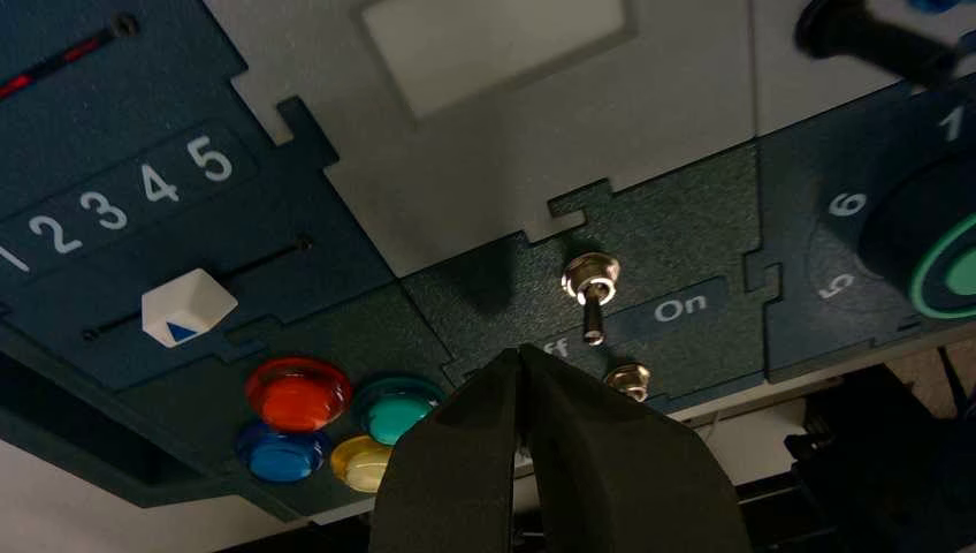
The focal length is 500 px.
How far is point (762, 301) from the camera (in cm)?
16.0
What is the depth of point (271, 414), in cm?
15.6
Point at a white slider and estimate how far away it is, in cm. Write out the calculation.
Position in the image: (188, 307)
Edge pixels: (172, 279), (199, 335)
Size in the image = √((199 − 172)² + (335 − 279)²) = 62 px
Actual size ≈ 1.6 cm
Distance = focal length × actual size / size in the image = 500 × 1.6 / 62 = 12.9 cm
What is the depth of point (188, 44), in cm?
9.6
